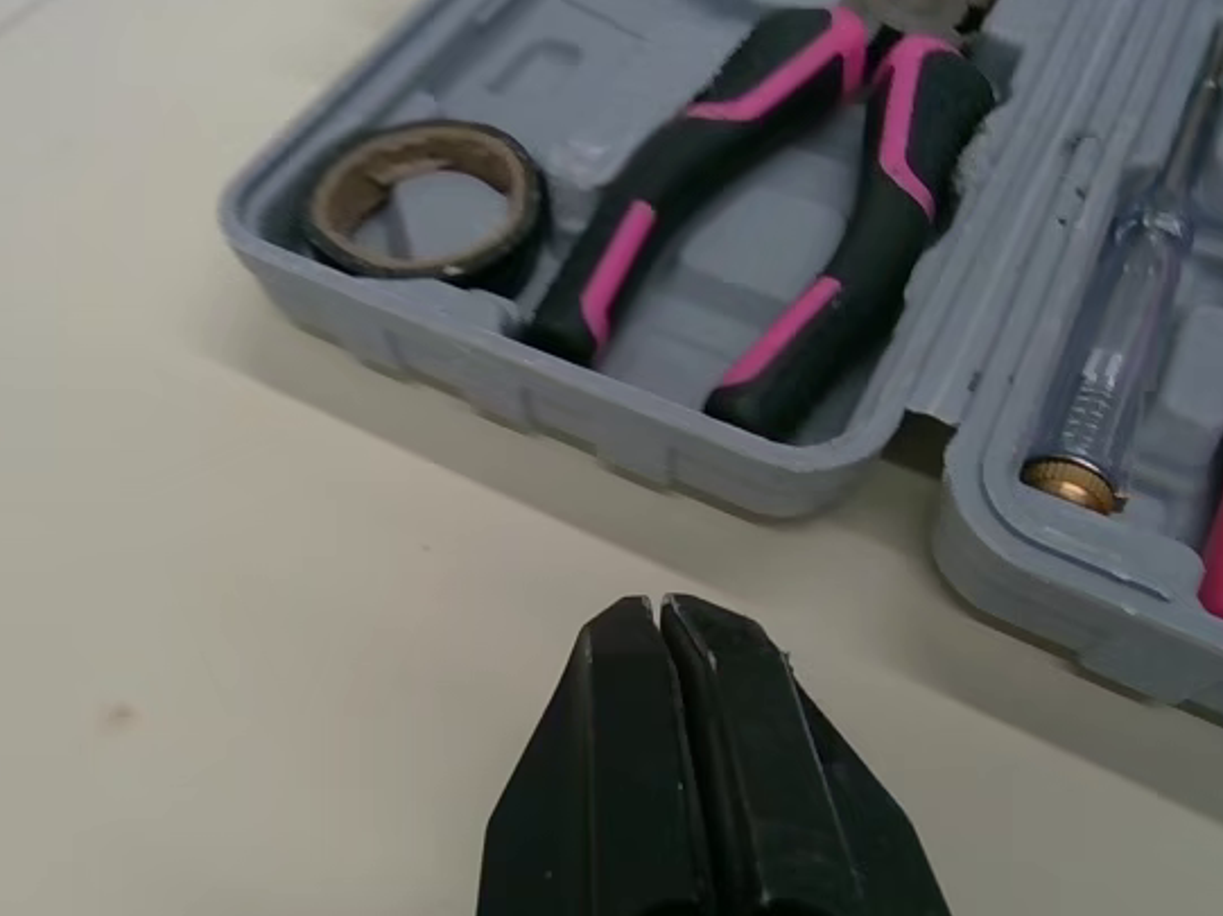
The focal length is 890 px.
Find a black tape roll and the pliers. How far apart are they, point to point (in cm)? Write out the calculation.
Black tape roll: pixel (369, 163), depth: about 16.2 cm
Pliers: pixel (808, 59), depth: about 16.3 cm
Offset in the image plane: about 8.3 cm
Depth offset = 16.3 - 16.2 = 0.1 cm
Distance = sqrt(offset in the image plane^2 + depth offset^2) = sqrt(8.3^2 + 0.1^2) = 8.3 cm
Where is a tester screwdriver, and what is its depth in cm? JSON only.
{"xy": [1079, 462], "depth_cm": 12.1}
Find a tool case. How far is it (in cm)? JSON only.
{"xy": [575, 73], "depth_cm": 18.6}
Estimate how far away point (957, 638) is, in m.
0.13
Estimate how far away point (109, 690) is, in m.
0.13
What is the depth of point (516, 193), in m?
0.16
